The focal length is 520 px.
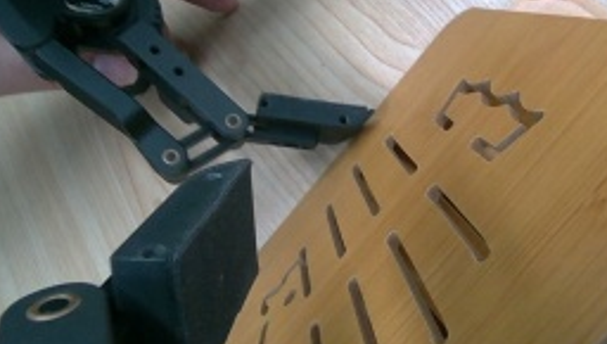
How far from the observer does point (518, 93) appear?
0.316 ft

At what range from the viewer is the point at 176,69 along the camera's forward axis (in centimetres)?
17.4

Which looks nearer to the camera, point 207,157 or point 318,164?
point 207,157

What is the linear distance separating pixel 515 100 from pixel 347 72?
116 mm

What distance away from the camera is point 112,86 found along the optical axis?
0.166 meters

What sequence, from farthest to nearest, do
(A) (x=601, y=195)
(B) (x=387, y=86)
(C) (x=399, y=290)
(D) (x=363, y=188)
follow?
(B) (x=387, y=86) > (D) (x=363, y=188) > (C) (x=399, y=290) > (A) (x=601, y=195)

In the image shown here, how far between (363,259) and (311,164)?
89 mm

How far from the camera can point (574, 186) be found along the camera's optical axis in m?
0.071

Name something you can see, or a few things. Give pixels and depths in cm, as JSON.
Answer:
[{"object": "tilted orange-brown bamboo board", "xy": [544, 233], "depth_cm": 7.1}]

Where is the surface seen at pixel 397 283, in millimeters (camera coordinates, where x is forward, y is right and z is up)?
(97, 18, -21)

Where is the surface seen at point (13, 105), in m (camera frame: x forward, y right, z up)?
(0.351, -0.179, 0.042)

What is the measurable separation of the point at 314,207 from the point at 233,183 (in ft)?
0.316

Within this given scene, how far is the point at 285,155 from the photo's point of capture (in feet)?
0.711

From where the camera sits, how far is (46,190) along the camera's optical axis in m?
0.308

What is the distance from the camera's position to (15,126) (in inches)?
13.48

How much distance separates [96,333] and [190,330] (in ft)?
0.044

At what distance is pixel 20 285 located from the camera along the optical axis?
30.0cm

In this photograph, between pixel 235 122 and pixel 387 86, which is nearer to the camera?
pixel 235 122
